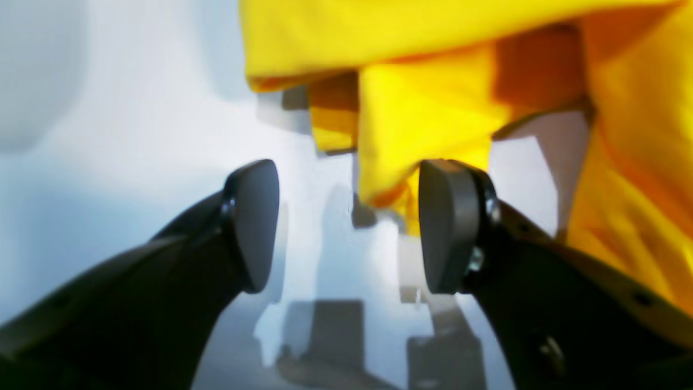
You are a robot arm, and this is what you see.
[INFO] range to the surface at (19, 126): 168 mm
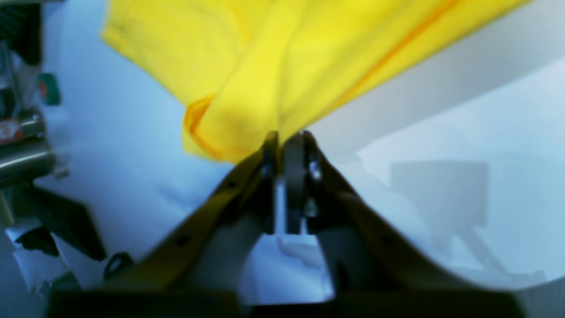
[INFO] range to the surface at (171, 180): 297 mm
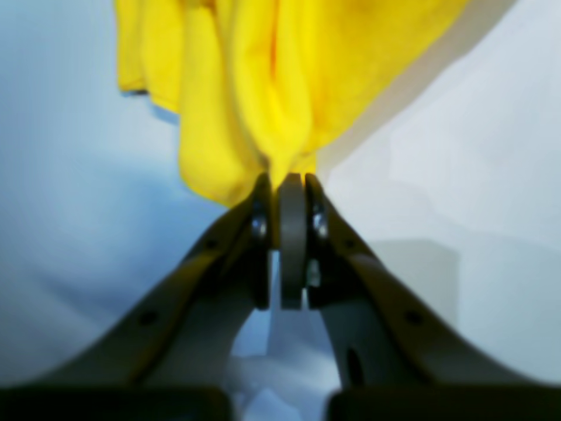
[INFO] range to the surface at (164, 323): 60 mm
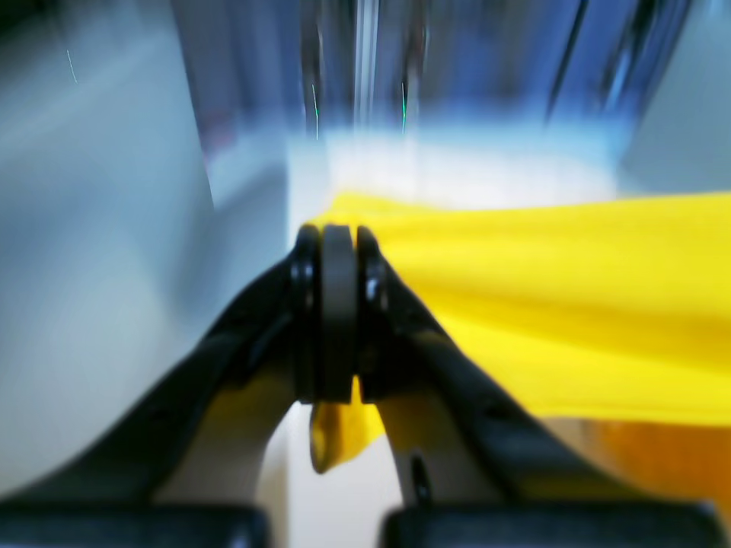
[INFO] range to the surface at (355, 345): 98 mm
